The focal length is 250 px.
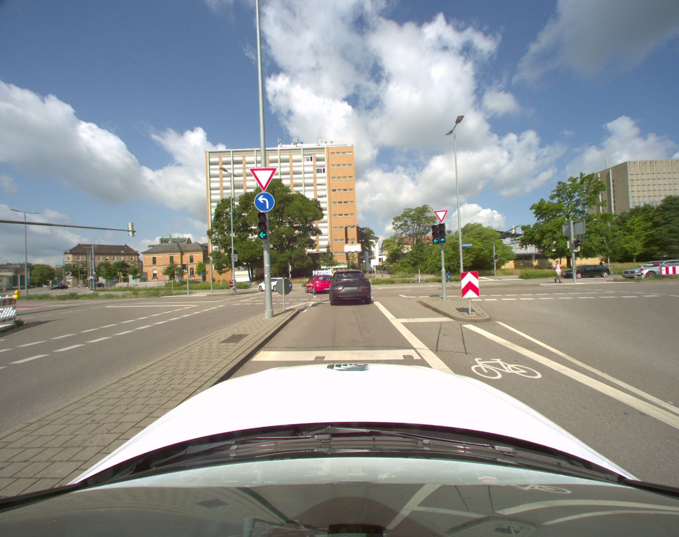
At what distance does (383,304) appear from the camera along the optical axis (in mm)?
10878

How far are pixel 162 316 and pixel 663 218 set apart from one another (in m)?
66.7

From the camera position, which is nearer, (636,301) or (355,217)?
(636,301)

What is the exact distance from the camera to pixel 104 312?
13112 mm

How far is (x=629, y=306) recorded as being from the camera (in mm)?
8153

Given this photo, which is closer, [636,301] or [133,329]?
[133,329]

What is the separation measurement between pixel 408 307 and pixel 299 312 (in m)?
4.08

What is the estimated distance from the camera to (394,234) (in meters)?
65.6

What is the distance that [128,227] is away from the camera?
20.7m

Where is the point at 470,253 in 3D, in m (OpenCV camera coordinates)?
(17.82, -1.86, 35.82)

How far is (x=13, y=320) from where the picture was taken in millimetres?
10010

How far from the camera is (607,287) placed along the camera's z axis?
552 inches

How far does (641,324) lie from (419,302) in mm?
6239

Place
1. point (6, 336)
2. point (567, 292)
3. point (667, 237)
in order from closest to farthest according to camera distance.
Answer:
point (6, 336) < point (567, 292) < point (667, 237)

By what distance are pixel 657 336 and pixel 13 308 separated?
66.0 ft

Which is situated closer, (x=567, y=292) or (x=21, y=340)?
(x=21, y=340)

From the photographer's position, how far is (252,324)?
22.1 ft

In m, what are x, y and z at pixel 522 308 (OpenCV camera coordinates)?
(6.10, 1.39, 8.71)

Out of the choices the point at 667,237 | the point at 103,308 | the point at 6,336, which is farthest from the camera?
the point at 667,237

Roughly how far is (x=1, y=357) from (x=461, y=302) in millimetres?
12407

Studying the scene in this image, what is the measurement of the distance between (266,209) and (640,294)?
1470 cm

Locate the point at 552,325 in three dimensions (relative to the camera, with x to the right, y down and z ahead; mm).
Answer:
(5163, 1427, 6310)

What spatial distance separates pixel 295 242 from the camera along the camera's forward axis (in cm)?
4861
